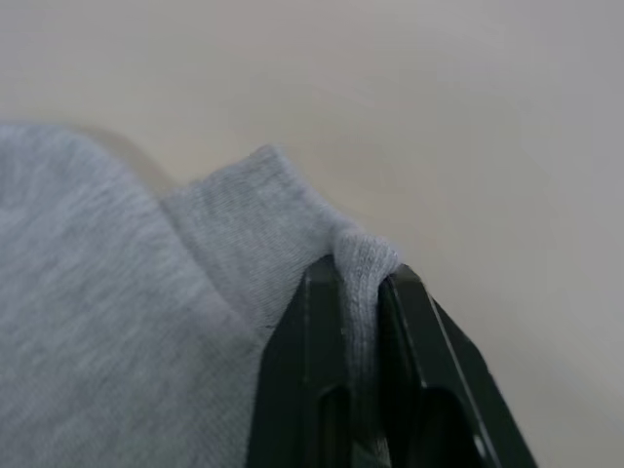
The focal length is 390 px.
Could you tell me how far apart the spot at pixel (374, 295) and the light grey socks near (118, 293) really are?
5.7 centimeters
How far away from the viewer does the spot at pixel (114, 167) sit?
9.8 centimeters
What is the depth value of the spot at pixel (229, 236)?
9.6 centimeters
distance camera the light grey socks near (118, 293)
8.5 centimeters
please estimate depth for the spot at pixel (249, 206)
10.0 centimeters
